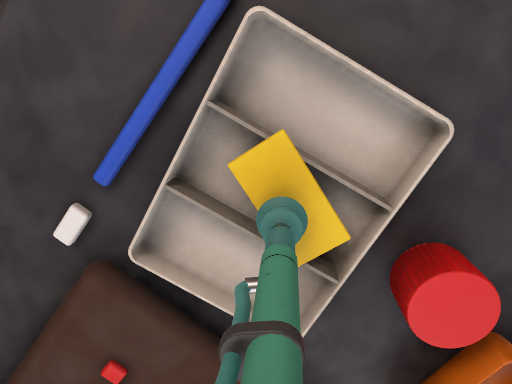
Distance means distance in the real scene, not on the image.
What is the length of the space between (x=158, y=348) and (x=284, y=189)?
169 mm

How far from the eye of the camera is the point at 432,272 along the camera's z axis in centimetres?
24.1

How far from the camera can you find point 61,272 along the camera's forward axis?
1.027 feet

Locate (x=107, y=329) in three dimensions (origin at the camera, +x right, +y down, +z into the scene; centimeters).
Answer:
(-12.0, 11.1, 29.2)

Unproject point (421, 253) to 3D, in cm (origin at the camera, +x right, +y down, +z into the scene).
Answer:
(12.2, 4.5, 26.5)

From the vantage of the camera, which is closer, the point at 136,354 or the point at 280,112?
the point at 280,112

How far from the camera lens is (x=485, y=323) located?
0.24 m

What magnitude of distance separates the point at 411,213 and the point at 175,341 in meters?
0.21

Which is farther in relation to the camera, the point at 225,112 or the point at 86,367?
the point at 86,367

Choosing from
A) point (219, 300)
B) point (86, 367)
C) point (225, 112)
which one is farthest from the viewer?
point (86, 367)

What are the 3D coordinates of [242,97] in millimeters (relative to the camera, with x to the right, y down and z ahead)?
(-10, -67, 255)

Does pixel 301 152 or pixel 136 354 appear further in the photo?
pixel 136 354

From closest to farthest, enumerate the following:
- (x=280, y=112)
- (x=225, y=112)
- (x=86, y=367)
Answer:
(x=225, y=112)
(x=280, y=112)
(x=86, y=367)

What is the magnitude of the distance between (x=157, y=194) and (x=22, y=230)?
5.54 inches

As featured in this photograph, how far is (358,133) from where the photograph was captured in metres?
0.26

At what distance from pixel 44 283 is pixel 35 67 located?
0.18 m

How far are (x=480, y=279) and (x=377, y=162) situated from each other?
3.96 inches

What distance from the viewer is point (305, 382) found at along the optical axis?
324mm

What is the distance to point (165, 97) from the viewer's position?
0.841 ft

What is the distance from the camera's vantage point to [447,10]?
0.759 ft

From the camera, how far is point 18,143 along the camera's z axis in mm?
283

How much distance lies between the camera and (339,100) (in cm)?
25.0

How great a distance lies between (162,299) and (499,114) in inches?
11.36
